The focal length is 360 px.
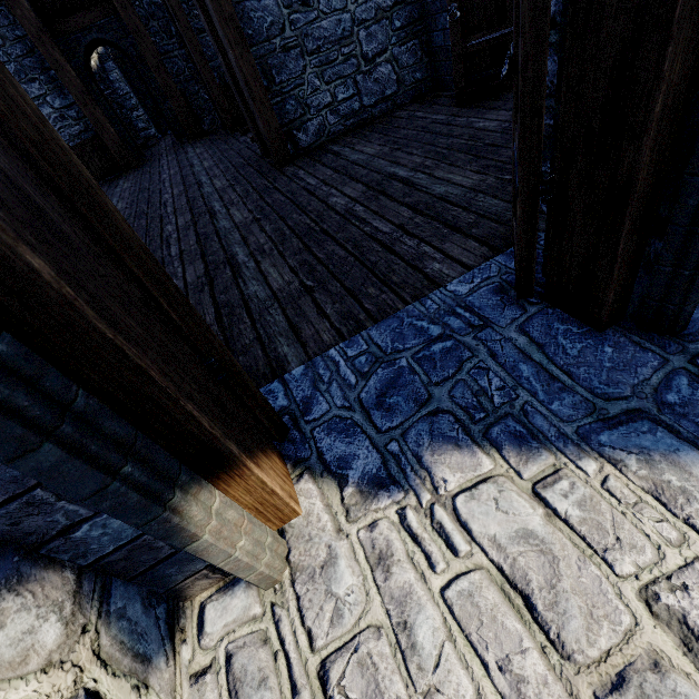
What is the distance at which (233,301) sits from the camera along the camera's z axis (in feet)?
10.4

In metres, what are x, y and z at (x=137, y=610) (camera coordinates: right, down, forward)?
(-0.73, 0.90, 1.22)

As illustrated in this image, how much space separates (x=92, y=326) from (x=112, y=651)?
1001mm

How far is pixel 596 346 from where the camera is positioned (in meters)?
1.72

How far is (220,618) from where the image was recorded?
140 centimetres

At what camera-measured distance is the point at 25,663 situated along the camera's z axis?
0.84 m

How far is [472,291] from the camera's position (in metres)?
2.27

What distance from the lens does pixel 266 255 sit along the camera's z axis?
3596 millimetres

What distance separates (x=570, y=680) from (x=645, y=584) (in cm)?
37

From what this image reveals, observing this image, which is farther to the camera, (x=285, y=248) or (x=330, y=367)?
(x=285, y=248)

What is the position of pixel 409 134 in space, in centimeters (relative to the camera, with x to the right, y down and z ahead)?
(81, -291, 484)

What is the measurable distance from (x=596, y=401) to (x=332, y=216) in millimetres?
3015

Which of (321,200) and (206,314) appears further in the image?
(321,200)

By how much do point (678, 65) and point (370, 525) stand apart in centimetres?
184

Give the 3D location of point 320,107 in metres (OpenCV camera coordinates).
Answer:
(-0.46, -3.79, 5.60)

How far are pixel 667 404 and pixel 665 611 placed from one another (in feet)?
2.51

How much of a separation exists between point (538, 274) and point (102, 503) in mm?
2354

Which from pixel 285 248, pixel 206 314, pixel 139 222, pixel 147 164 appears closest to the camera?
pixel 206 314

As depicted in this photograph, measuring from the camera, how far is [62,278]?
754mm

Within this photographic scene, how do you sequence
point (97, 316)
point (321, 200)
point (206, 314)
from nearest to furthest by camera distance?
point (97, 316)
point (206, 314)
point (321, 200)

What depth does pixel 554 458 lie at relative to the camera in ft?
4.70

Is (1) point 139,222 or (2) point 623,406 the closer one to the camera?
(2) point 623,406

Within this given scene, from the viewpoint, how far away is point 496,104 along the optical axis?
15.0 ft
